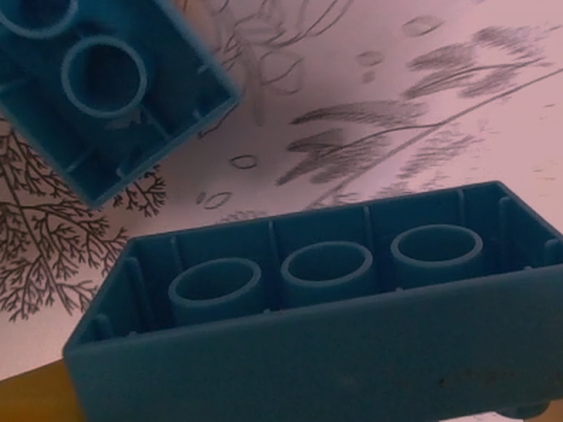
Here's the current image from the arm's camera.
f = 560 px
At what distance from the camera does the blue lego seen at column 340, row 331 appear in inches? 2.6
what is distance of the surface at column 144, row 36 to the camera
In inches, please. 3.7
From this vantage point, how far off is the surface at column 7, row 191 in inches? 4.6
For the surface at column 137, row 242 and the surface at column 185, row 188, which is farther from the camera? surface at column 185, row 188
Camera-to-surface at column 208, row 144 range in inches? 4.6
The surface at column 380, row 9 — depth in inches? 4.4
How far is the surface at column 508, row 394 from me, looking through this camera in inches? 2.7
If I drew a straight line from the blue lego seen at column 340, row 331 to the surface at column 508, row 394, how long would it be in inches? 0.9
